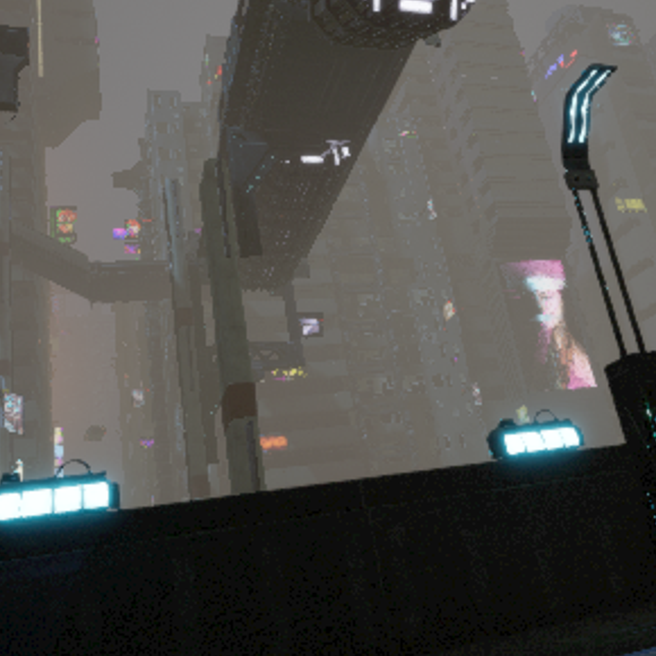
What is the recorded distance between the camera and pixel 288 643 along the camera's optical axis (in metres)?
7.53

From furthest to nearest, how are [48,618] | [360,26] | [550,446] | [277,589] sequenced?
[360,26] → [550,446] → [277,589] → [48,618]

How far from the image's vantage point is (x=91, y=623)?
717 centimetres

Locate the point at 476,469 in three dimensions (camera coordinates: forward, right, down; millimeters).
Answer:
(8910, 1863, 1750)

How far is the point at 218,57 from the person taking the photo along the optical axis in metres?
73.7

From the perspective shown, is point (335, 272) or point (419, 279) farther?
point (419, 279)

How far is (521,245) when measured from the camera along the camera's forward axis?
2977 inches

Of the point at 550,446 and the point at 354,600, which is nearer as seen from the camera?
the point at 354,600

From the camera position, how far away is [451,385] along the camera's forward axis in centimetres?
7046

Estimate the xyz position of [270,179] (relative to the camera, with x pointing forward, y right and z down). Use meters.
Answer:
(28.84, -2.20, -5.89)

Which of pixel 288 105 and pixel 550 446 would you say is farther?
pixel 288 105

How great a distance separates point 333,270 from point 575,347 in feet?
91.8

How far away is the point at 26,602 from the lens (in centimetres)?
711

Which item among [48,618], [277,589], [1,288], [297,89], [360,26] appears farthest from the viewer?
[1,288]

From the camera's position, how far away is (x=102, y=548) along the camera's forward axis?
7435mm

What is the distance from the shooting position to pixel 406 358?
231 ft

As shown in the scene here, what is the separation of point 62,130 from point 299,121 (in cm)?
6232

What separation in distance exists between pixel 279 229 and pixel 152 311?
119 ft

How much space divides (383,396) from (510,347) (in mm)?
14631

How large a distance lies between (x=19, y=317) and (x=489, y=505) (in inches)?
2374

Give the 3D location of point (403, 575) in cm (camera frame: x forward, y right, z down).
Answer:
(807, 87, 276)

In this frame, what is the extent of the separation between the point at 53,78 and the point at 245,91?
57.3 meters

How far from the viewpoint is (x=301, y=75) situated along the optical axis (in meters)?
24.5
